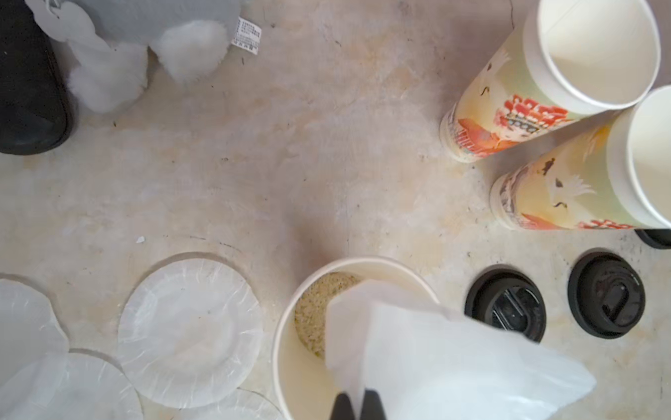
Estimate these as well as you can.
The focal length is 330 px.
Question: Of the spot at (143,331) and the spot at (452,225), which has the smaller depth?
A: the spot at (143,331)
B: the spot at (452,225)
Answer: A

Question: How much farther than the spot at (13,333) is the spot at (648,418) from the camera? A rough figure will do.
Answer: 6 centimeters

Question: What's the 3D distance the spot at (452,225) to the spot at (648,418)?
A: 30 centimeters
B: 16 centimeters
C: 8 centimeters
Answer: A

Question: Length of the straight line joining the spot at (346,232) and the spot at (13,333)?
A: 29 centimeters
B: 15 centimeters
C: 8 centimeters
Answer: A

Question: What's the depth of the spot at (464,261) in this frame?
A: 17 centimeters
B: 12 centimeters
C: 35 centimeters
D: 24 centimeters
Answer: C

